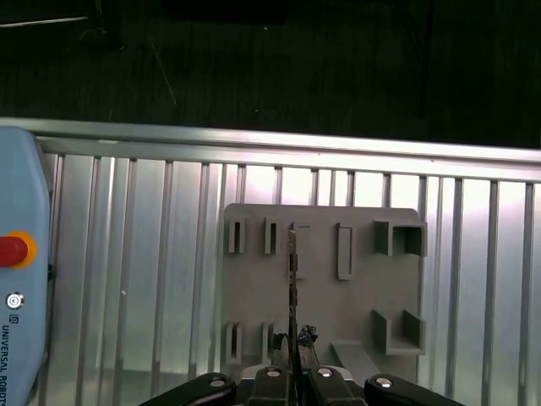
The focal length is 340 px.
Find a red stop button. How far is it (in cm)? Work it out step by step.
Pixel: (13, 249)
Edges: (14, 237), (14, 266)
Apparent size = 266 - 237 = 29 px
Real size ≈ 2.7 cm
Distance from the camera = focal length · real size / apparent size = 340 · 2.7 / 29 = 31.7 cm
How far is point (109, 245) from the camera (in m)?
0.360
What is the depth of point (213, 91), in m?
1.159
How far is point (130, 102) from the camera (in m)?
1.154
